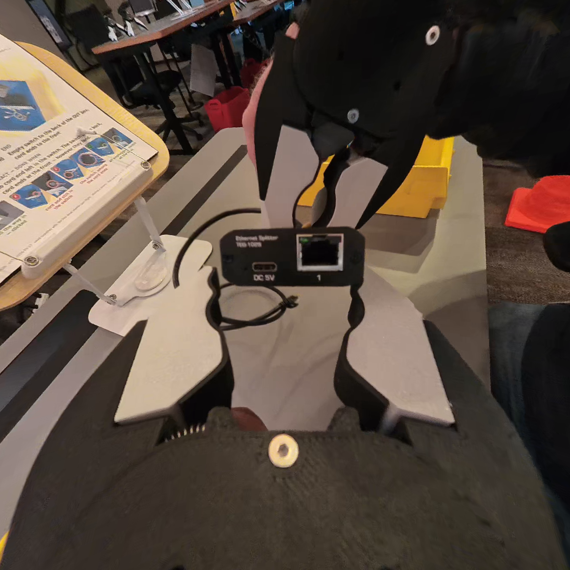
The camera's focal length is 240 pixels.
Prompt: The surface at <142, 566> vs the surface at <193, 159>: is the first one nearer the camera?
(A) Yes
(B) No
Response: A

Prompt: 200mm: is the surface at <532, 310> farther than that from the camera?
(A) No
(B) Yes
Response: B

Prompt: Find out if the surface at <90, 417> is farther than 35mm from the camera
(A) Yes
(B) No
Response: A

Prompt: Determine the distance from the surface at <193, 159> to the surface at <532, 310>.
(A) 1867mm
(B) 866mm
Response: B

